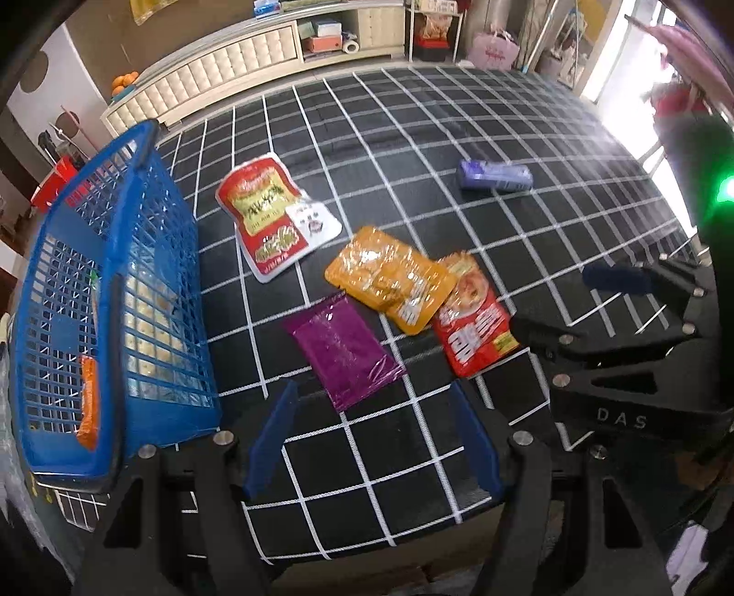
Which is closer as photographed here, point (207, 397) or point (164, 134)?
point (207, 397)

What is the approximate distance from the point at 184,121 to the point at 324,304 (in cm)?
166.6

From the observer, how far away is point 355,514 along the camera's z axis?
6.38 inches

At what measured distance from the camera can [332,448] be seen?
7.12 inches

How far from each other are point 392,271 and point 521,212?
15.4 centimetres

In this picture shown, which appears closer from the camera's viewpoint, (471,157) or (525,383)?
(525,383)

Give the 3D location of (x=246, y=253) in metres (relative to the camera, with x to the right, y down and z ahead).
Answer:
(-0.110, -0.047, 0.228)

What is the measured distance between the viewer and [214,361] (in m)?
0.20

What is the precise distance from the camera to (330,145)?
0.28 m

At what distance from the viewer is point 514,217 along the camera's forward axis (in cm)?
24.2

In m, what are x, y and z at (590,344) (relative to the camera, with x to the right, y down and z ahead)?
(0.090, 0.016, 0.090)

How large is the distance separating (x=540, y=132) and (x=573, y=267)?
0.23 meters

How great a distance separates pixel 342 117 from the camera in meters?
0.30

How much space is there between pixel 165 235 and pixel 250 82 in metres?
1.51

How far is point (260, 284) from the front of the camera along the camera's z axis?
225mm

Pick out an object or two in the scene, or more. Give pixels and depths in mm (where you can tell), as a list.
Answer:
- red-and-yellow bag (271, 220): 229 mm
- violet wrapped bar (494, 175): 235 mm
- red noodle packet (475, 321): 202 mm
- white sideboard (239, 60)
- orange pouch (390, 277): 215 mm
- blue basket (69, 348)

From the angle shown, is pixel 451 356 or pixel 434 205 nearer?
pixel 451 356

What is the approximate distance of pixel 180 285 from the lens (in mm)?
183
